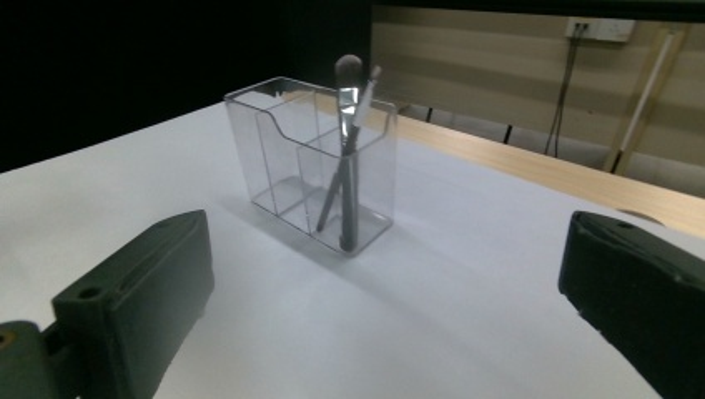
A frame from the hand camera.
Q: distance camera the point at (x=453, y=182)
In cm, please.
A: 34.5 centimetres
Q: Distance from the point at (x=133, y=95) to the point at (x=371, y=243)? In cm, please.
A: 78.7 centimetres
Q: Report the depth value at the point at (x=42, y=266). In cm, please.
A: 27.8 centimetres
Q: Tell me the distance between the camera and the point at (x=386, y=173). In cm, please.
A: 26.1 centimetres
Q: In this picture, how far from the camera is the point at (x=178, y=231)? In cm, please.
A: 7.5 centimetres
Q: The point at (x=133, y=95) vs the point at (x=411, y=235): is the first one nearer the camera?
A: no
